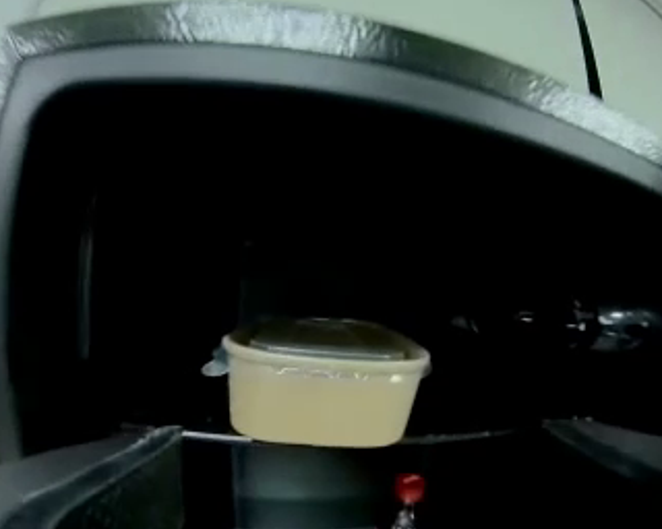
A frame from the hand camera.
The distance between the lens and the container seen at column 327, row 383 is 13 cm.
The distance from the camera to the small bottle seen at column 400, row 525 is 25 cm.
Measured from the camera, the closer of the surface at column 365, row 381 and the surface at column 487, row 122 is the surface at column 487, row 122.
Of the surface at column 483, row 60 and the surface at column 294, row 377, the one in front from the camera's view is the surface at column 483, row 60.
